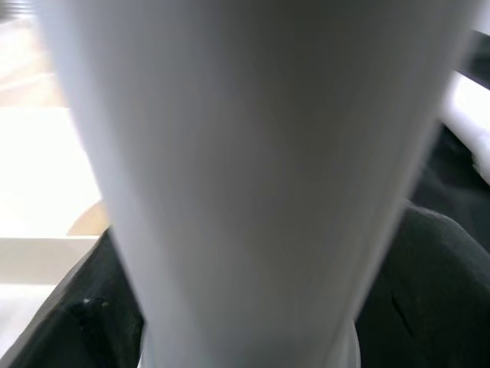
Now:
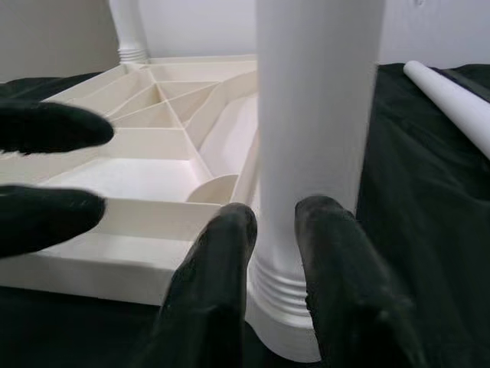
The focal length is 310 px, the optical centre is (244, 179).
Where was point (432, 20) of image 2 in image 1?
out of view
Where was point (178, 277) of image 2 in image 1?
on the gripper
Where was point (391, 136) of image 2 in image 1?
hidden
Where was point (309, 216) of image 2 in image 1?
on the gripper
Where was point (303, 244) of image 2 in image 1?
on the gripper
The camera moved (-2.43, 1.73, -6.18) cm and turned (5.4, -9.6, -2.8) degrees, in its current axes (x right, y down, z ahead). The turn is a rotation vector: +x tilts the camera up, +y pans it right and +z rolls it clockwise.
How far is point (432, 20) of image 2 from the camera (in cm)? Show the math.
Match in image 1: out of view, so can't triangulate
Estimated depth ≈ 50.7 cm
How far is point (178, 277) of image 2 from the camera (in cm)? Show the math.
Match in image 1: it moves with the camera, so can't triangulate
Estimated depth ≈ 6.5 cm
